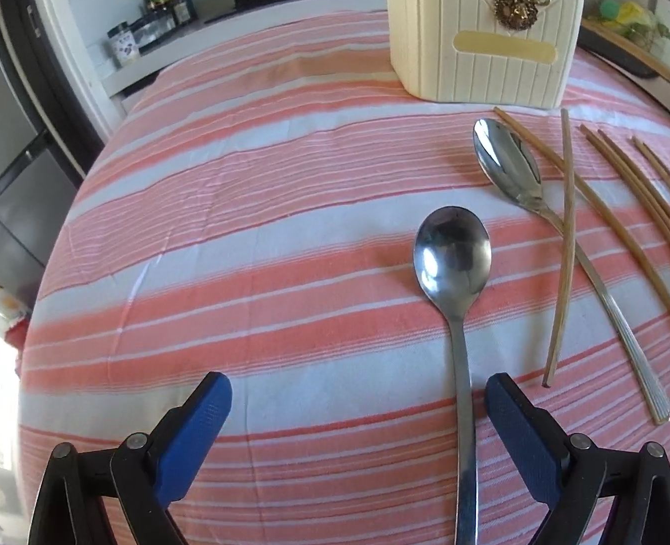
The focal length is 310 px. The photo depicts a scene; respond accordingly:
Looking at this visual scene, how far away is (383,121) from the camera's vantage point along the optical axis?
0.20m

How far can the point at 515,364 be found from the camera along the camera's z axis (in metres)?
0.11

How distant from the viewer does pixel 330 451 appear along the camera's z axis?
0.328 feet

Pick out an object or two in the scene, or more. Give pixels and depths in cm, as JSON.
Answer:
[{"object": "steel spoon", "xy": [453, 267], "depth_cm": 12.0}, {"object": "crossed chopstick", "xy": [564, 256], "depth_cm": 12.7}, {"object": "cream ribbed holder box", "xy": [484, 41], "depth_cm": 16.7}, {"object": "striped cloth", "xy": [258, 206], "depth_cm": 17.3}]

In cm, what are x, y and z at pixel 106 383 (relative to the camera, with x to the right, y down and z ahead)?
(-12.7, 5.8, 12.6)

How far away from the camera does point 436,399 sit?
0.10 meters

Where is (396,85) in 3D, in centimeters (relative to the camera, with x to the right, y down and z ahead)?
(5.3, -17.1, 24.0)

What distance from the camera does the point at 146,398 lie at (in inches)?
4.72

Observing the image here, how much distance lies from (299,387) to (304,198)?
0.10 metres

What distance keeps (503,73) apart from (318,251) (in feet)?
0.70

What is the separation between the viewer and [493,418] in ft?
0.30

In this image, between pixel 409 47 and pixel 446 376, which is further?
pixel 409 47

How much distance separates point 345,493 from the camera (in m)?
0.09

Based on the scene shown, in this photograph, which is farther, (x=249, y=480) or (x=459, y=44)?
(x=459, y=44)

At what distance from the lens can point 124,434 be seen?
110mm

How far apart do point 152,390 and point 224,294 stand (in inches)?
2.38

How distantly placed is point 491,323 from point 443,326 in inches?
0.83

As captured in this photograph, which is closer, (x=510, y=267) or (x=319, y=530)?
(x=319, y=530)
